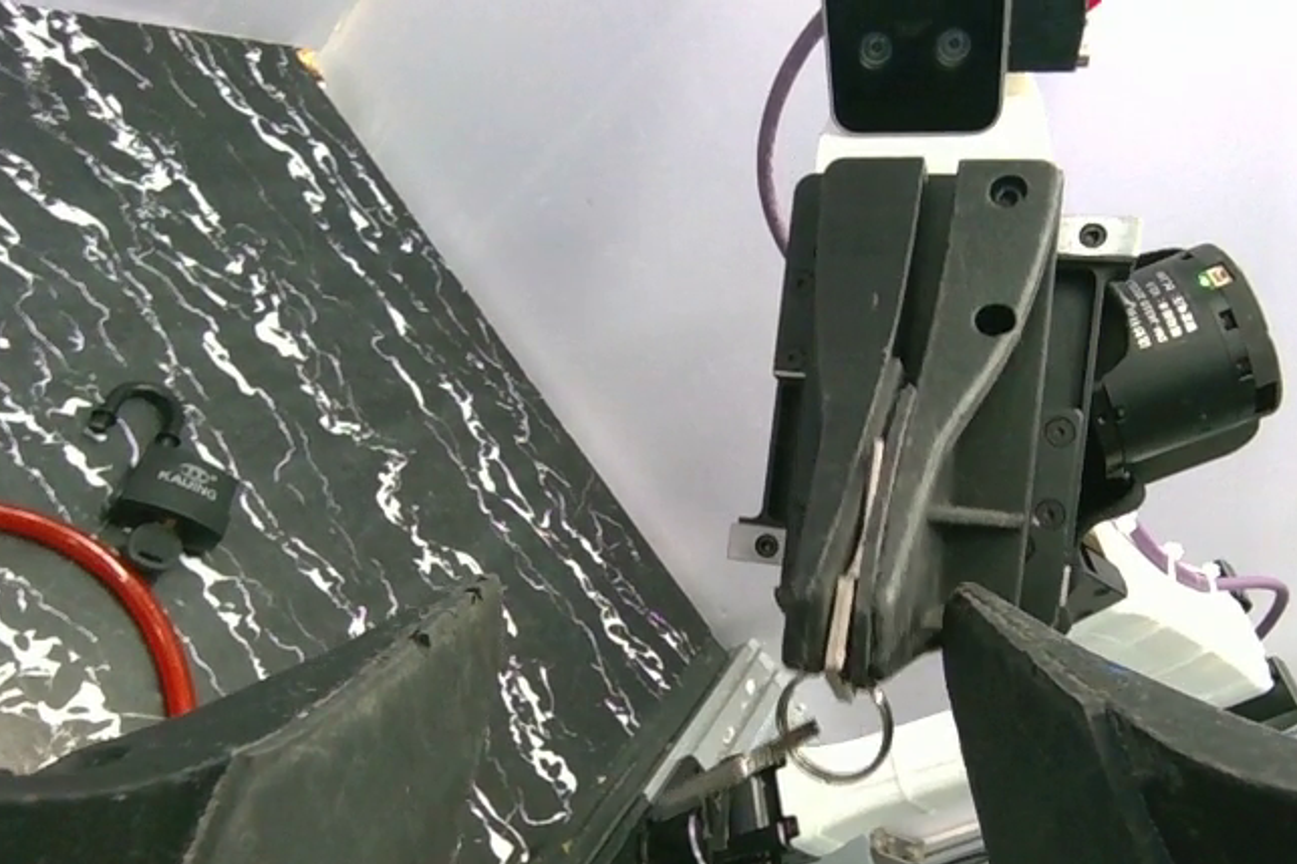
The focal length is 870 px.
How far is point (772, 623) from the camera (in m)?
0.898
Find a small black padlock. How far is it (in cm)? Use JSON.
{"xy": [174, 494], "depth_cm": 49.5}
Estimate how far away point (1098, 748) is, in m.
0.084
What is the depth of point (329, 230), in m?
0.744
